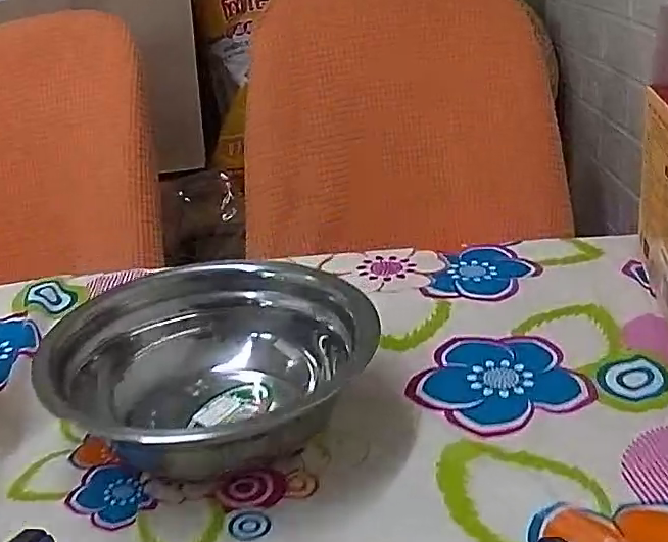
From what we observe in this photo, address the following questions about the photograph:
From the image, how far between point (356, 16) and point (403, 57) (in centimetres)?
7.3

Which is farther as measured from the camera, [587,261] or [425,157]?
[425,157]

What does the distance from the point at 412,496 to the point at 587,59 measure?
3.242 ft

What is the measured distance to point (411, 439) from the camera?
1.024 feet

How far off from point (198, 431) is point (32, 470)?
10.0 centimetres

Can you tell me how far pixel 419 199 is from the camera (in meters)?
0.879

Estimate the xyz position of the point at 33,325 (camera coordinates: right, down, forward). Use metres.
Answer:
(-0.178, 0.029, 0.427)

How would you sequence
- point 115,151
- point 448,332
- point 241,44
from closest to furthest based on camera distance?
point 448,332 < point 115,151 < point 241,44

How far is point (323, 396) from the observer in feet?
0.893

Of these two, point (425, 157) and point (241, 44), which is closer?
point (425, 157)

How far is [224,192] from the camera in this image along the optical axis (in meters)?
1.148

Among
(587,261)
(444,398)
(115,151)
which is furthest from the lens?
(115,151)

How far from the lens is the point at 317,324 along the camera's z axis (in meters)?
0.328

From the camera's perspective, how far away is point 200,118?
3.757 feet

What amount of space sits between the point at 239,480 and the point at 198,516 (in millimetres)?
25

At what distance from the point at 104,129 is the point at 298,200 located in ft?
0.785

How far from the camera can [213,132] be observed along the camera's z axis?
3.940 ft

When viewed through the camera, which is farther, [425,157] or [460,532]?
[425,157]

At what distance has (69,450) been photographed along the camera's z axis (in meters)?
0.316

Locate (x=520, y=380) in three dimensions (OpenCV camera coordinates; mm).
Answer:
(87, 50, 345)

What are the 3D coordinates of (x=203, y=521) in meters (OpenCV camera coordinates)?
(-0.049, 0.094, 0.274)

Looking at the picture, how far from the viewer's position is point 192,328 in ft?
1.141

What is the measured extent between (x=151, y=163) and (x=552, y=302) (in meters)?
0.576
